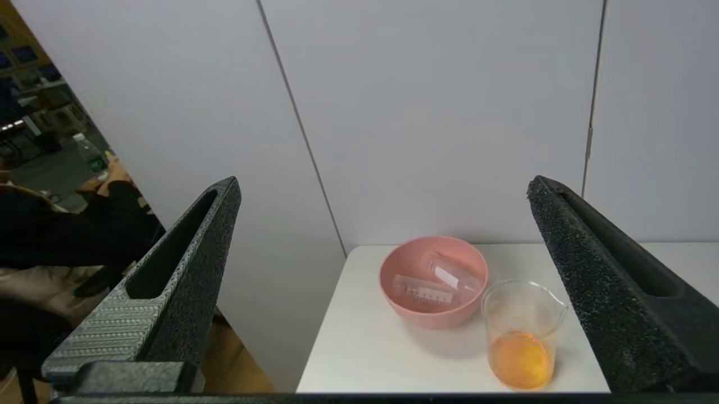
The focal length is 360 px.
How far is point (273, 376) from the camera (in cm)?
116.4
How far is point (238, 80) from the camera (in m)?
0.544
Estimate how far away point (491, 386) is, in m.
0.437
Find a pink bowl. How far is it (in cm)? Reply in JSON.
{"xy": [403, 262], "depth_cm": 56.3}
